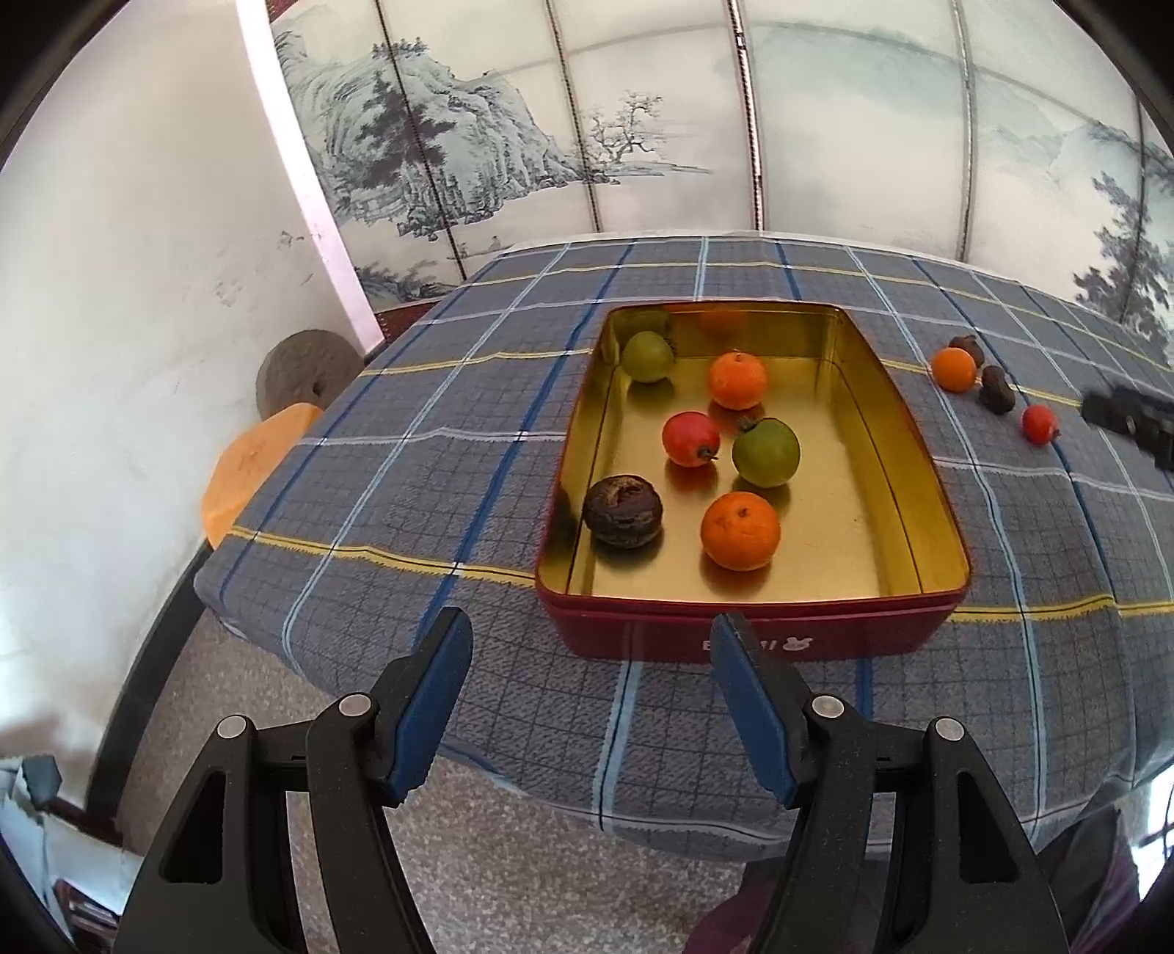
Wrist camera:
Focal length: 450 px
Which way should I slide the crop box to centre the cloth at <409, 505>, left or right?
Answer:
left
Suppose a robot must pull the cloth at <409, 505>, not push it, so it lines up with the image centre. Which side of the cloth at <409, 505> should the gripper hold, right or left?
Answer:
right
